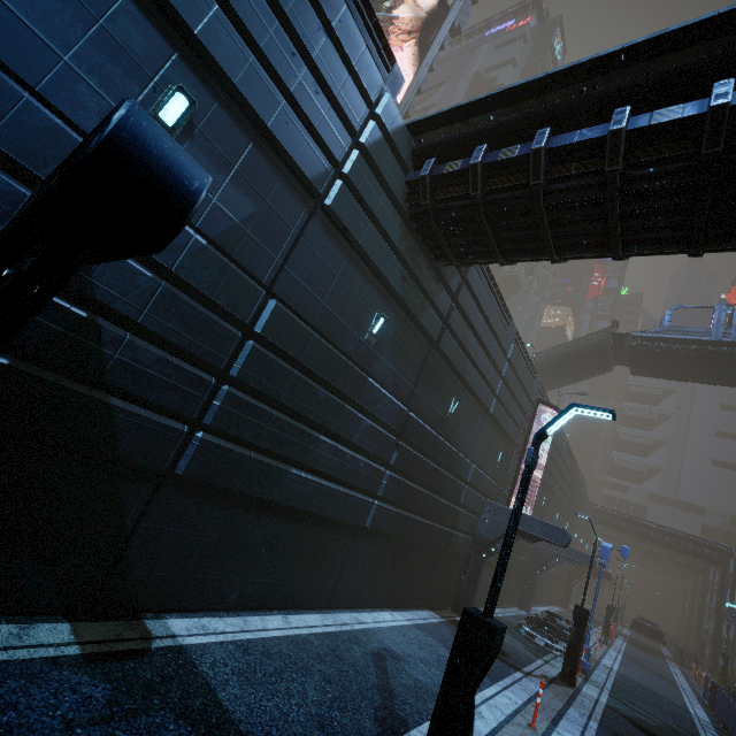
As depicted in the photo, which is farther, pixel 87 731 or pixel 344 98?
pixel 344 98

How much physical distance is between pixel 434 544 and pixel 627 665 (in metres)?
18.1

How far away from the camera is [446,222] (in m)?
9.66

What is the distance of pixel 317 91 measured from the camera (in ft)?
23.8

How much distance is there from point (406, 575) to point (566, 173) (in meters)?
12.8

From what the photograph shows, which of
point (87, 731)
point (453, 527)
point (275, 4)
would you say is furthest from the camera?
point (453, 527)

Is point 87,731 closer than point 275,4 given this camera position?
Yes

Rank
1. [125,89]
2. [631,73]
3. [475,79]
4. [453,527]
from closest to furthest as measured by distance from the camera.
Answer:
[125,89], [631,73], [453,527], [475,79]

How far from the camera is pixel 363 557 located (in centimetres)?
1090

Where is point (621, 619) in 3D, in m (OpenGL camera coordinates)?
(31.91, -31.62, -46.31)

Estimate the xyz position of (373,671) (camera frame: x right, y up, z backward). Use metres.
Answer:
(0.11, -6.42, -7.79)

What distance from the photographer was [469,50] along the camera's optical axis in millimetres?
65625

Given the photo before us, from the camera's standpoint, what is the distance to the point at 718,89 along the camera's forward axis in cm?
577

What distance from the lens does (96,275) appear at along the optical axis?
4977 mm

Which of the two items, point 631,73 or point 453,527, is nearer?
point 631,73

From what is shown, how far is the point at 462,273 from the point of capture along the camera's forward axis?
13.0 meters

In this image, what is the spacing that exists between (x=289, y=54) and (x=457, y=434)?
1246 centimetres

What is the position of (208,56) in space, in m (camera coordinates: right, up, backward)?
(-2.47, 4.83, -5.71)

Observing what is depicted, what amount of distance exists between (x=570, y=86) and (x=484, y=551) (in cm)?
1651

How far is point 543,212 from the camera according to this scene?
312 inches

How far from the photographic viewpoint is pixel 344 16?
7504mm

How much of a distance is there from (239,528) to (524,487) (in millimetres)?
5552

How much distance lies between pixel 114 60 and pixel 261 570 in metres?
9.22
